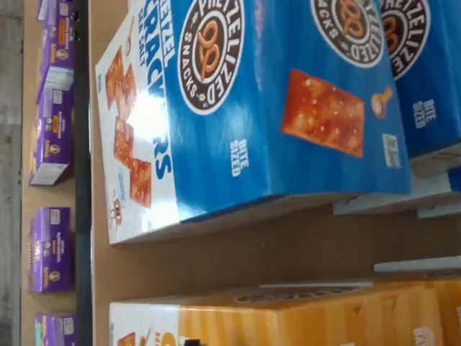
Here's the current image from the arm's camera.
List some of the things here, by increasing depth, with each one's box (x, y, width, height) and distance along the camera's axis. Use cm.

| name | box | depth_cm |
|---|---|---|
| orange cracker box | [109, 285, 334, 61] | 14.6 |
| blue pretzel cracker box | [95, 0, 316, 243] | 16.4 |
| blue pretzel cracker box | [381, 0, 80, 176] | 22.9 |
| purple snack box | [35, 314, 43, 32] | 71.4 |
| purple snack box | [29, 208, 43, 85] | 71.5 |
| purple snack box | [30, 88, 43, 97] | 75.5 |
| purple snack box | [37, 0, 37, 103] | 80.9 |

